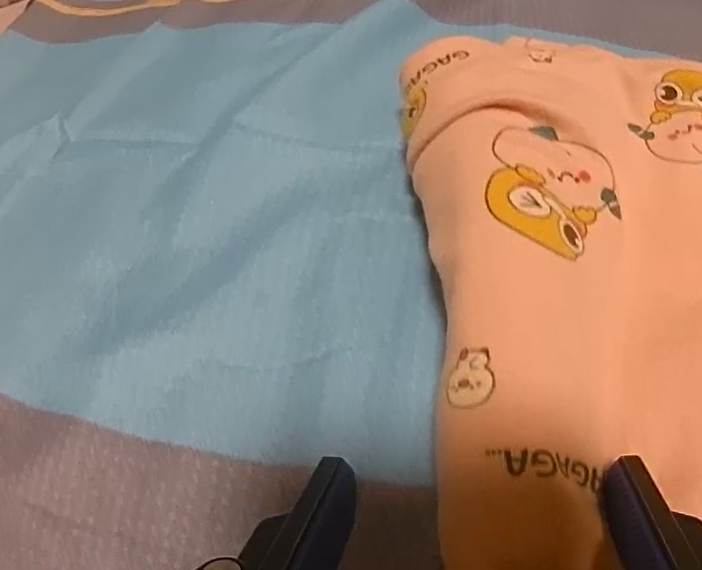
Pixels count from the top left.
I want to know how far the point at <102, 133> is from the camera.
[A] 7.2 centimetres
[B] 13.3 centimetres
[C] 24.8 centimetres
[C]
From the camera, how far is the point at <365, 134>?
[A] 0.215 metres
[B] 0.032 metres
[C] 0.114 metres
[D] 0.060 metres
[A]
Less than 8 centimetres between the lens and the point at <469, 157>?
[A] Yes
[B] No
[B]
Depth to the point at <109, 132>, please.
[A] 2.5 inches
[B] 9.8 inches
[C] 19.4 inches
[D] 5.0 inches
[B]
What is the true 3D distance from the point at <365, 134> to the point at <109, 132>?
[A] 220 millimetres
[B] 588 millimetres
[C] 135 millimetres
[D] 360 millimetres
[C]
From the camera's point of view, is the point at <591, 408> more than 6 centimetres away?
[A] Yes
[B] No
[A]
